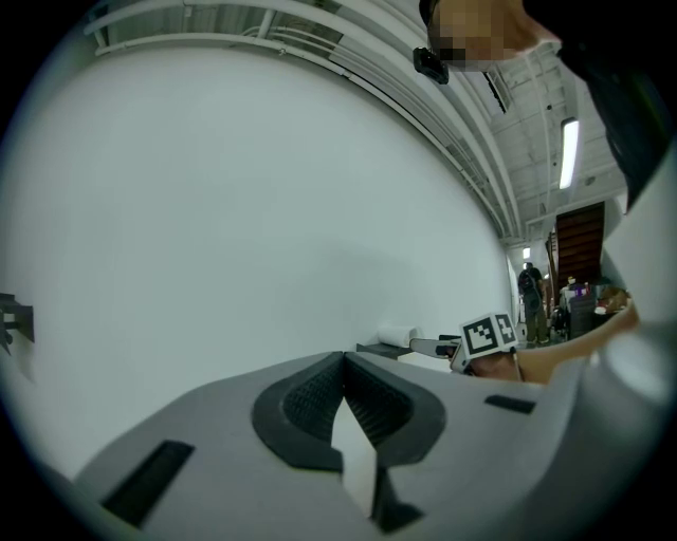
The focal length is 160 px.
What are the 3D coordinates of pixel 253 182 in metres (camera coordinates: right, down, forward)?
(-0.218, -0.221, 0.345)

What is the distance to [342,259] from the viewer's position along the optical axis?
17.01 inches

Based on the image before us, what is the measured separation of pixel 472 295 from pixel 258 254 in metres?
1.270

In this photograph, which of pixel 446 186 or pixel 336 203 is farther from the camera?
pixel 446 186

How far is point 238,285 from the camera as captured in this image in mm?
295

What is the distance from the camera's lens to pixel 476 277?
1037 mm

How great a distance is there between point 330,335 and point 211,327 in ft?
0.863

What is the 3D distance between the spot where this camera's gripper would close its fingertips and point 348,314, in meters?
0.307

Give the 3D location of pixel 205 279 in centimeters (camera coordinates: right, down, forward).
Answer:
(-26.7, 2.0, 26.4)

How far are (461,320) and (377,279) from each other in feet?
2.325

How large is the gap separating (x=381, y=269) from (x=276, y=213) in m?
0.345

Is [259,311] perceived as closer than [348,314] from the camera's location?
Yes

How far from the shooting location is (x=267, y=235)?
1.128 ft

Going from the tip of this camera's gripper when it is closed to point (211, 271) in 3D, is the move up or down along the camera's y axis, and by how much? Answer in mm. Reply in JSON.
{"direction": "up", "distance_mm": 50}

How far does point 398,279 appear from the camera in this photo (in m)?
0.532

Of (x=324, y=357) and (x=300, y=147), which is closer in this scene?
(x=324, y=357)

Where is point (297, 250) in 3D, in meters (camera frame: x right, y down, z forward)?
(-0.100, -0.045, 0.373)

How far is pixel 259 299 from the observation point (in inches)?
12.25

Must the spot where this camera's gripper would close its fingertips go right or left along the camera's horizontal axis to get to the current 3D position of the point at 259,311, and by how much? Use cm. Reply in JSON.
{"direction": "left", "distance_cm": 17.4}

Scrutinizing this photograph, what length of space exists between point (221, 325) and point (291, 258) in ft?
0.682

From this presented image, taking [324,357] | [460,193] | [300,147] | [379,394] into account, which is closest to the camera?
[379,394]

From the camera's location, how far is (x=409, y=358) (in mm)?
487

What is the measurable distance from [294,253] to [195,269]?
218 mm

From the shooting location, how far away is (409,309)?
0.536 m

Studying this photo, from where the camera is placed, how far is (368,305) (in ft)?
1.466

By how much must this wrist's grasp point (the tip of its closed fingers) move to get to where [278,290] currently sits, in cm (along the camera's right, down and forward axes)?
(-14.1, -0.8, 22.5)

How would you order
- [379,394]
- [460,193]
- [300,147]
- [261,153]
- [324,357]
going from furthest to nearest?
[460,193] > [300,147] > [261,153] > [324,357] > [379,394]
